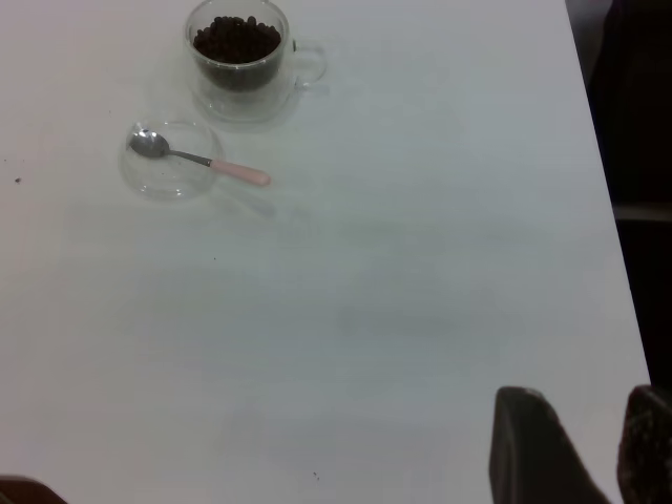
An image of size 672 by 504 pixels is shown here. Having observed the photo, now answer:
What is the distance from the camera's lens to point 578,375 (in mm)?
483

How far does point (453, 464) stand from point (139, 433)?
0.219 metres

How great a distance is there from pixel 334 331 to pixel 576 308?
0.636 feet

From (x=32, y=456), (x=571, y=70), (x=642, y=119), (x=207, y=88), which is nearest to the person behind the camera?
(x=32, y=456)

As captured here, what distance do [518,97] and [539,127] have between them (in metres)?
0.039

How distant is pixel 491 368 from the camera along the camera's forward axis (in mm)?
481

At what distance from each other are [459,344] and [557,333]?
0.255ft

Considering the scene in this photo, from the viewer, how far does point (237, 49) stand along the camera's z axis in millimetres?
547

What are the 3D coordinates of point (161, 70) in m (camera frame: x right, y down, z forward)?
(-0.159, -0.176, 0.604)

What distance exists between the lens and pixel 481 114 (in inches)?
23.58

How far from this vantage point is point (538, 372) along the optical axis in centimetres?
48.2

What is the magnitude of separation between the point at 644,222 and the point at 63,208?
0.739 m

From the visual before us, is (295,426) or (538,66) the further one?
(538,66)

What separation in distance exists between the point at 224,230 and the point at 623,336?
0.326m

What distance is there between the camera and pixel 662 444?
0.374 ft

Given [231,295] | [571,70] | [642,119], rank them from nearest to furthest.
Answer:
[231,295] → [571,70] → [642,119]

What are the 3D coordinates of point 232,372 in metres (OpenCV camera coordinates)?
(-0.072, 0.084, 0.470)

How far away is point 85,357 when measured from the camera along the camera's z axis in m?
0.469

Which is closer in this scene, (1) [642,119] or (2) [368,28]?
(2) [368,28]

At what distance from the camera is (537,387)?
1.563ft

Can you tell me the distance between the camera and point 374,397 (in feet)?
1.530

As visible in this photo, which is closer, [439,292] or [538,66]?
[439,292]

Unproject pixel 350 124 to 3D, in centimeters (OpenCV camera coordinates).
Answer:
(1.8, -12.2, 58.6)
